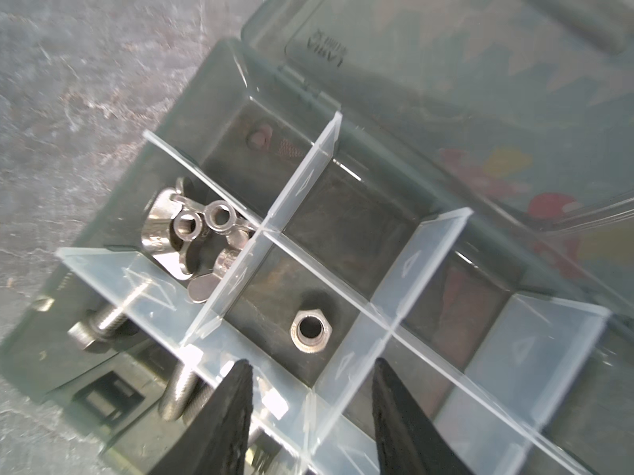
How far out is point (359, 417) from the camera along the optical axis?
17.3 centimetres

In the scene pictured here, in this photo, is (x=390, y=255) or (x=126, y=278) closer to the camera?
(x=126, y=278)

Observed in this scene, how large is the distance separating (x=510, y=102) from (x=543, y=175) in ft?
0.17

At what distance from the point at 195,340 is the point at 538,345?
173 mm

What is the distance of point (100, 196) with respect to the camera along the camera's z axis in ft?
0.60

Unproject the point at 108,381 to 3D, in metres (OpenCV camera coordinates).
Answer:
(-0.120, 0.078, 0.154)

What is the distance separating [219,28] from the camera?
186 millimetres

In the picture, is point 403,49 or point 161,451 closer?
point 161,451

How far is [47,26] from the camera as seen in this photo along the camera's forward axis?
18.6cm

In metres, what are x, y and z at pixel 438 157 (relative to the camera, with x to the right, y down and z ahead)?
(0.082, -0.051, 0.181)

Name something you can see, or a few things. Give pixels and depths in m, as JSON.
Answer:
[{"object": "silver hex nut", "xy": [309, 329], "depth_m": 0.173}]

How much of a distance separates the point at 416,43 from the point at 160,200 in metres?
0.20

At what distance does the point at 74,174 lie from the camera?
182 millimetres

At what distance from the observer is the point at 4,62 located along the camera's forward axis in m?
0.18

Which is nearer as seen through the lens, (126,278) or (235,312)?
(126,278)

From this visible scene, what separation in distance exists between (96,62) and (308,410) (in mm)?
261

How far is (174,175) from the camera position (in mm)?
162

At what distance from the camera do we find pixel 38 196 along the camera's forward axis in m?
0.18
